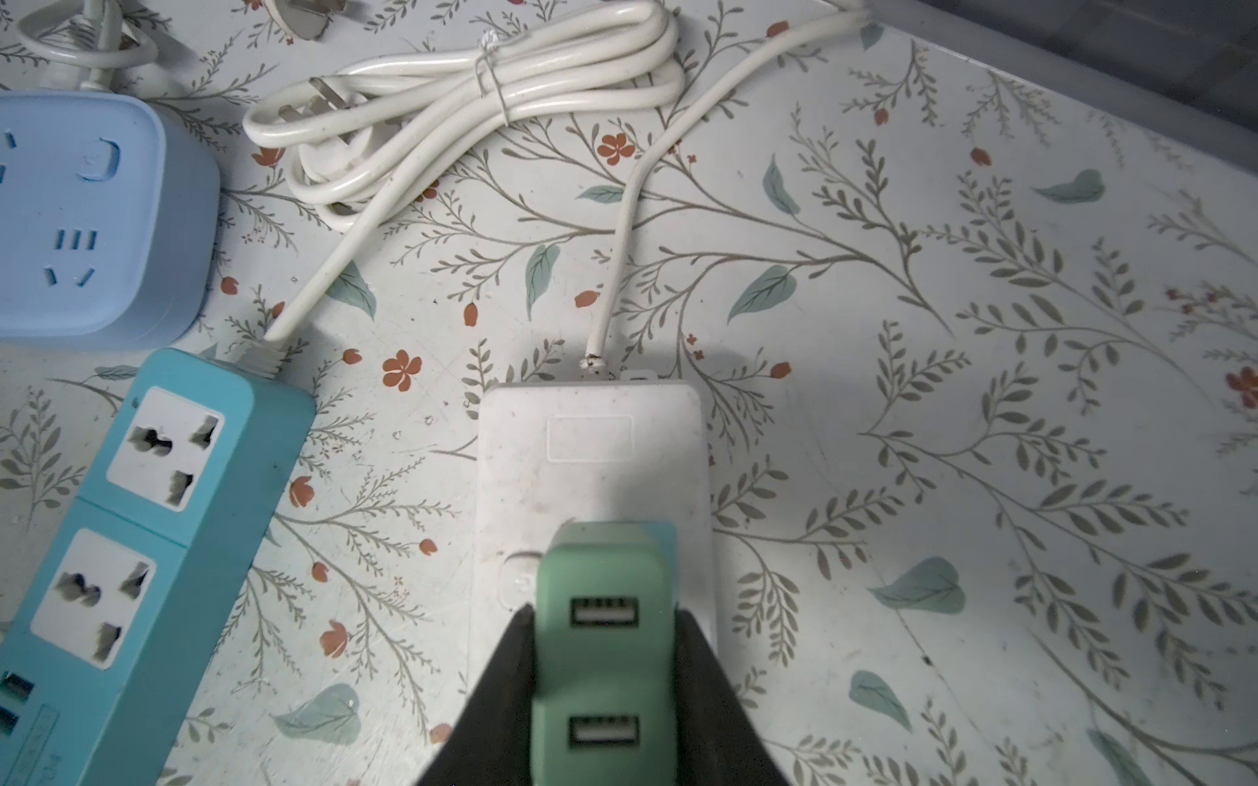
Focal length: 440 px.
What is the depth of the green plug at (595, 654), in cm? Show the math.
Real size ~ 2.4 cm
Endpoints: (536, 654), (673, 654)
Size in the image = 673 - 536 = 137 px
Depth = focal length * real size / size in the image = 440 * 2.4 / 137 = 7.7 cm
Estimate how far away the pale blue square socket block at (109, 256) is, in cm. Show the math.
Real size ~ 9.9 cm
Endpoints: (109, 93), (109, 348)
Size in the image = 348 - 93 = 255 px
Depth = focal length * real size / size in the image = 440 * 9.9 / 255 = 17.1 cm
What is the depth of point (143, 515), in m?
0.153
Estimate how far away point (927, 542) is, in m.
0.162
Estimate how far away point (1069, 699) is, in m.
0.150
